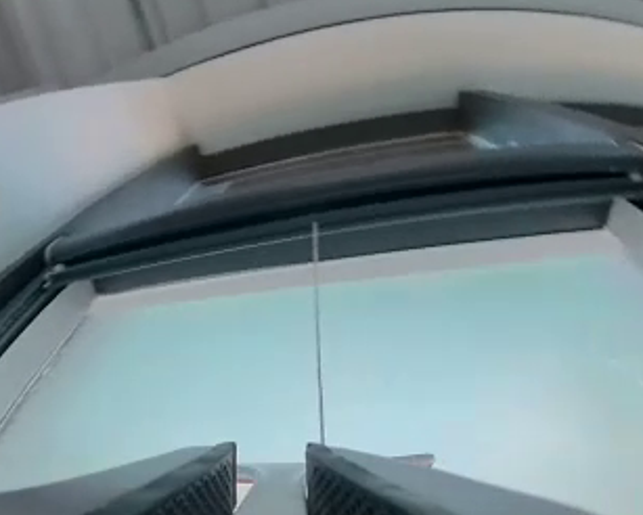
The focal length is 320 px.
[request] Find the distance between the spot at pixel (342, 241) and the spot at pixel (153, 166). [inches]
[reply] 26.5 in or so.
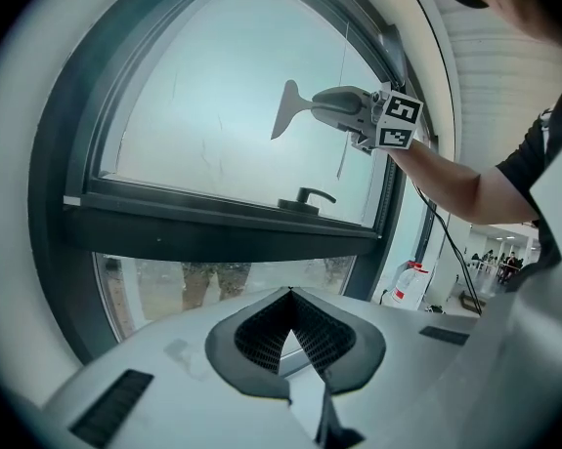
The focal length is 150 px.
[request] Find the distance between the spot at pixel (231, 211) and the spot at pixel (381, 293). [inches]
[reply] 34.3 in or so.
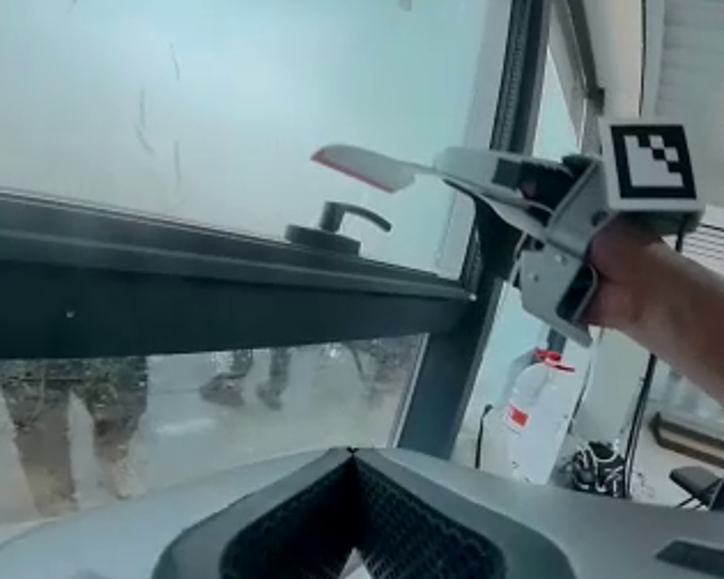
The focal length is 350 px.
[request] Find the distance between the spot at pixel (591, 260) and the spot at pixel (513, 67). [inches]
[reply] 26.6 in or so.
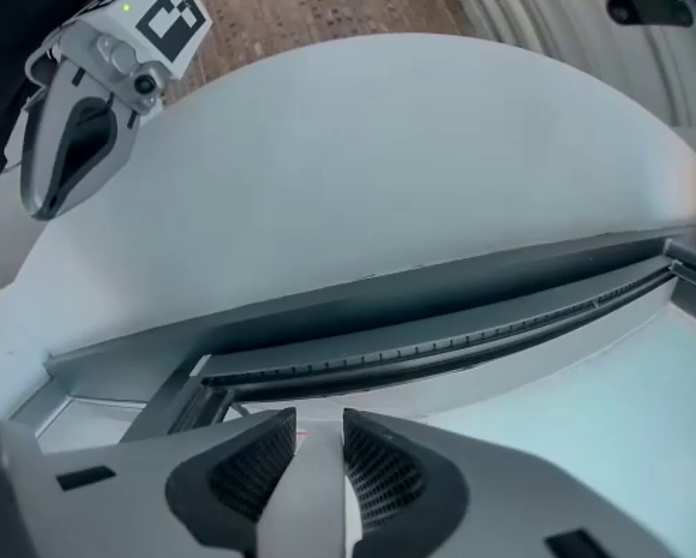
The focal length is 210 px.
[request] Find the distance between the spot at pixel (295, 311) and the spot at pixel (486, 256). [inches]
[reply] 8.7 in or so.
